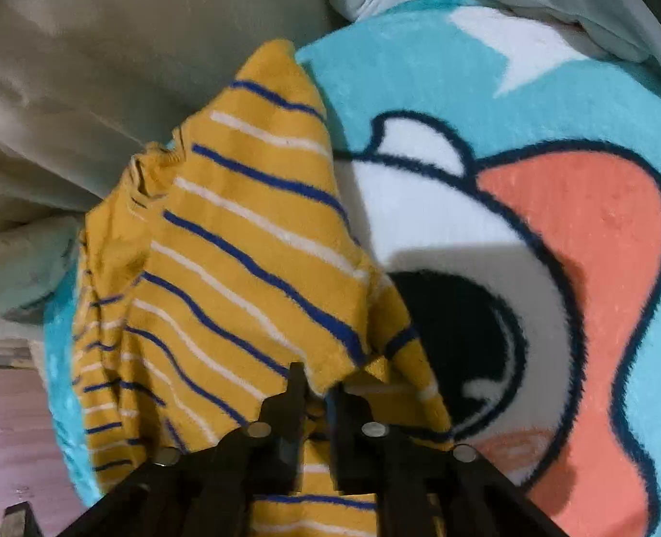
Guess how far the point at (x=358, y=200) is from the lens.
It's roughly 13.4 cm from the lens.

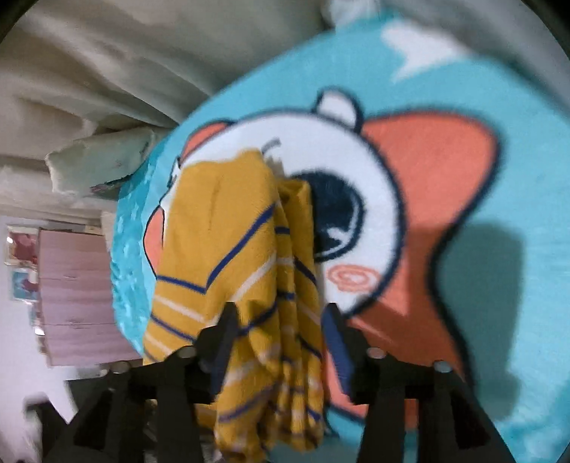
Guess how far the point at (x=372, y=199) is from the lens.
It's roughly 14.9 cm from the lens.

